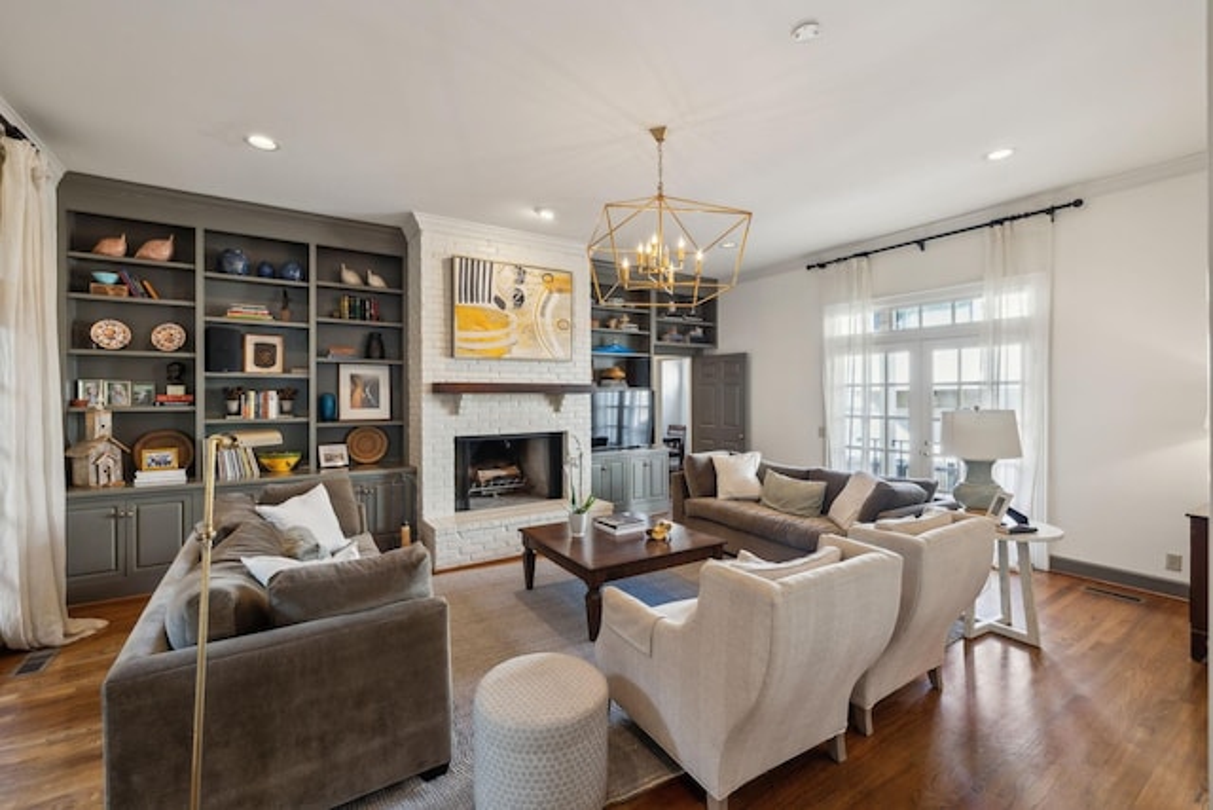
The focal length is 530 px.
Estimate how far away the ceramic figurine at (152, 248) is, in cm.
394.9
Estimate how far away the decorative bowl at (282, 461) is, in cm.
432.4
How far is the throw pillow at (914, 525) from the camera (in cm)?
235.9
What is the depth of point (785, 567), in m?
1.82
